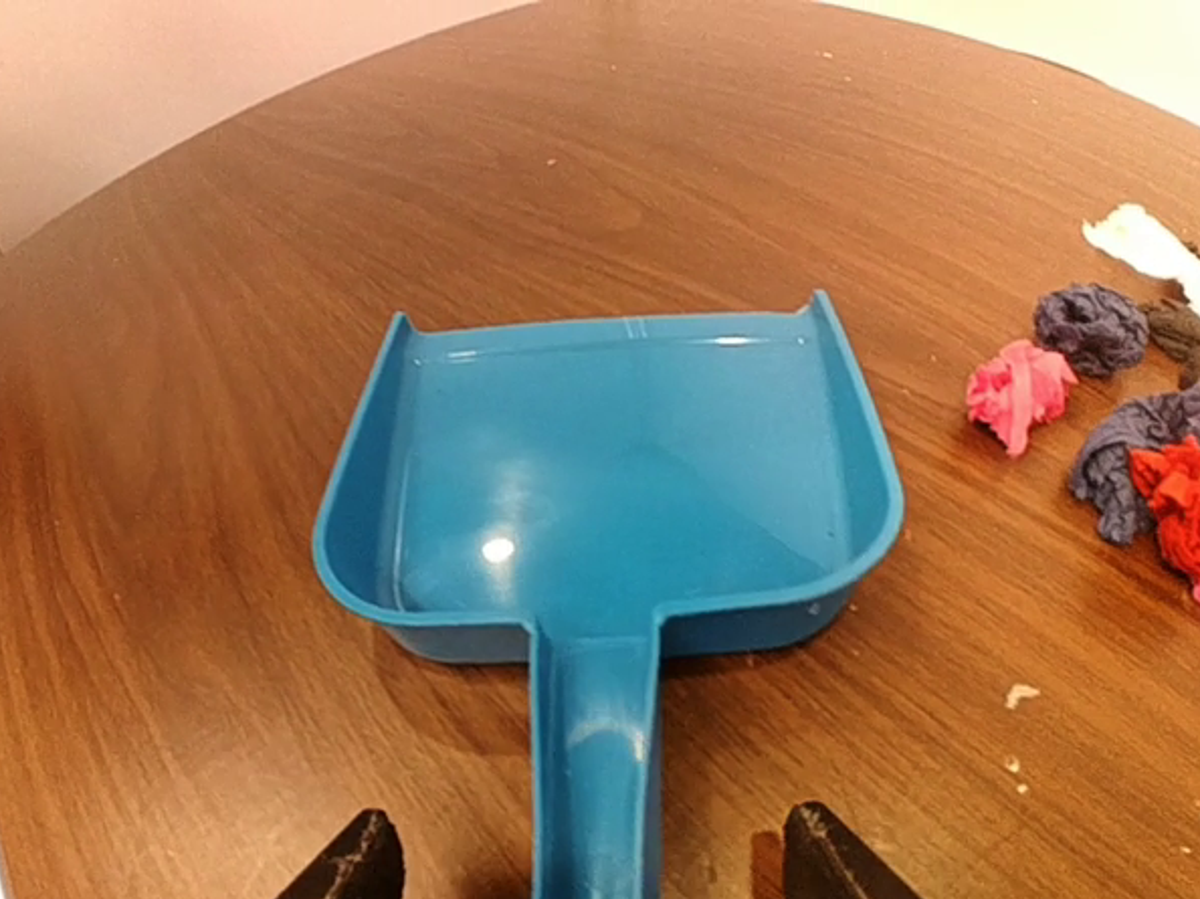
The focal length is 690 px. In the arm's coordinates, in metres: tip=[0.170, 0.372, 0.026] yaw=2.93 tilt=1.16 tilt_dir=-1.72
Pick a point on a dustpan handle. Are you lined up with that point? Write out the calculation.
Dustpan handle: pixel (592, 778)
Spot straight below the gripper: (602, 860)
Gap right in the picture ≈ -0.001 m
Gap up in the picture ≈ 0.014 m
Picture right, in the arm's axes = (cos(yaw), sin(yaw)) = (cos(2.93), sin(2.93)) = (-0.978, 0.210)
Picture up, in the arm's axes = (-sin(yaw), cos(yaw)) = (-0.210, -0.978)
Move = gap right × picture right + gap up × picture up = -0.001 × (-0.978, 0.210) + 0.014 × (-0.210, -0.978) = (-0.002, -0.014) m
Target = tip + move = (0.170, 0.372) + (-0.002, -0.014) = (0.168, 0.358) m
Distance to move = √((-0.002)² + (-0.014)²) = 0.014 m
Lined up (within 0.02 m)? 0.014 < 0.02, so yes
